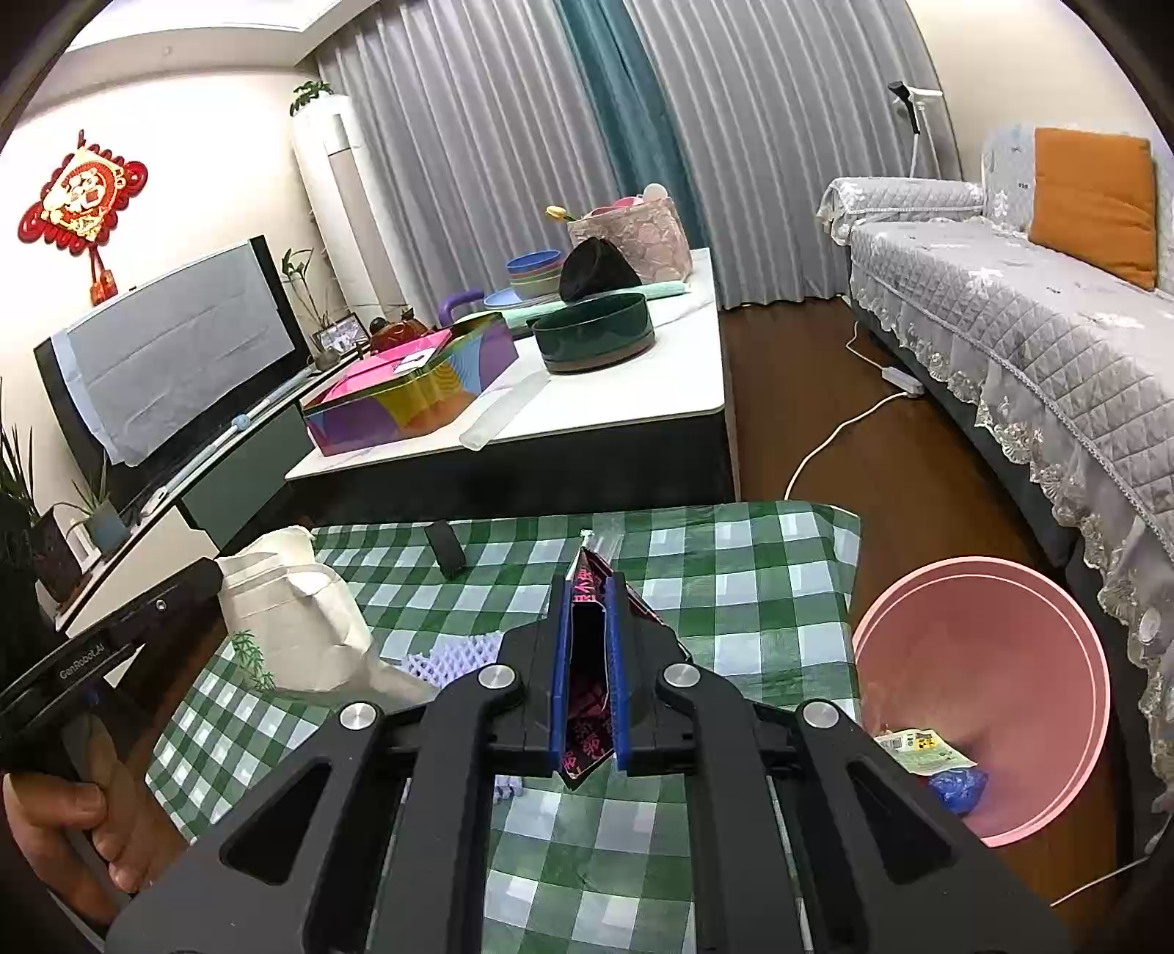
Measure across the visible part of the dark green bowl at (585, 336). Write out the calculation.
Real span ≈ 13.5 cm
Edges: (538, 348), (649, 319)
Apparent span = sqrt((649 - 538)^2 + (348 - 319)^2) = 115 px
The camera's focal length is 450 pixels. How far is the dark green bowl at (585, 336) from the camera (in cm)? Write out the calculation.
Distance = focal length * real span / apparent span = 450 * 13.5 / 115 = 52.8 cm
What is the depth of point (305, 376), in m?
1.550
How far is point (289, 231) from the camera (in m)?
1.562
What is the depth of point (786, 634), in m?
0.273
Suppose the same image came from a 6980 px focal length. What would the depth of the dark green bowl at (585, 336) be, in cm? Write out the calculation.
Distance = focal length * real span / apparent span = 6980 * 13.5 / 115 = 819.4 cm
